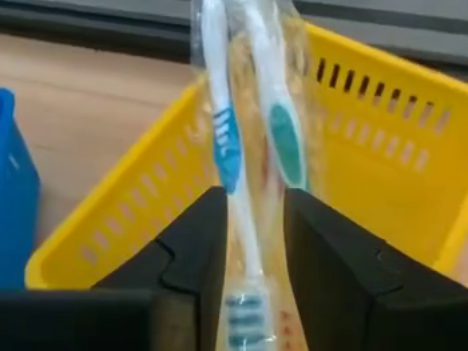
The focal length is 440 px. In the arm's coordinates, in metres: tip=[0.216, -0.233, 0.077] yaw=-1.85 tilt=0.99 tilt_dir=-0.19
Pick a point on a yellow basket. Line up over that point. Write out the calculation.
Yellow basket: at (419, 127)
Where the gripper would land: (264, 205)
Gap right in the image ≈ 0.067 m
Gap up in the image ≈ 0.062 m
Image right, in the arm's axes = (cos(yaw), sin(yaw)) = (cos(-1.85), sin(-1.85)) = (-0.276, -0.961)
Image up, in the arm's axes = (-sin(yaw), cos(yaw)) = (0.961, -0.276)
Move = gap right · image right + gap up · image up = 0.067 · (-0.276, -0.961) + 0.062 · (0.961, -0.276) = (0.041, -0.081) m
New position = tip + move = (0.216, -0.233) + (0.041, -0.081) = (0.257, -0.314) m
Distance to move = √(0.041² + (-0.081)²) = 0.091 m
Lined up already (within 0.02 m)? 0.091 ≥ 0.02, so no
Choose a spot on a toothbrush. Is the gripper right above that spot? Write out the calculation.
Toothbrush: at (246, 299)
Where the gripper would land: (264, 205)
Gap right in the image ≈ -0.007 m
Gap up in the image ≈ -0.021 m
Image right, in the arm's axes = (cos(yaw), sin(yaw)) = (cos(-1.85), sin(-1.85)) = (-0.276, -0.961)
Image up, in the arm's axes = (-sin(yaw), cos(yaw)) = (0.961, -0.276)
Move = gap right · image right + gap up · image up = -0.007 · (-0.276, -0.961) + (-0.021) · (0.961, -0.276) = (-0.018, 0.013) m
New position = tip + move = (0.216, -0.233) + (-0.018, 0.013) = (0.198, -0.220) m
Distance to move = √((-0.018)² + 0.013²) = 0.022 m
Lined up (within 0.02 m)? 0.022 ≥ 0.02, so no
